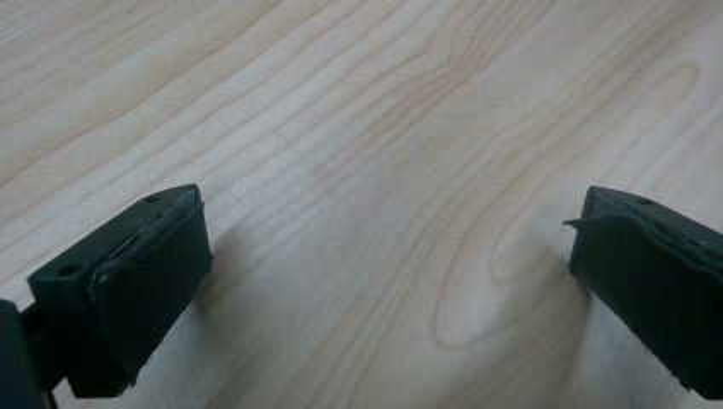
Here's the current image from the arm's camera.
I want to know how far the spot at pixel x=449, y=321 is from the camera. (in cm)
9.1 centimeters from the camera.
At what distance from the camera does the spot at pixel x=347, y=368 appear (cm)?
Roughly 8.7 centimeters.
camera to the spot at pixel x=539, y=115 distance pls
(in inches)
It's about 4.5 inches away.
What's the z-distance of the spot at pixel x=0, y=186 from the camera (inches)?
The depth is 4.1 inches.
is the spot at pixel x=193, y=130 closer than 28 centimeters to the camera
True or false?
True.
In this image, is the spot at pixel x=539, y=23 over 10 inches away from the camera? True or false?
False.
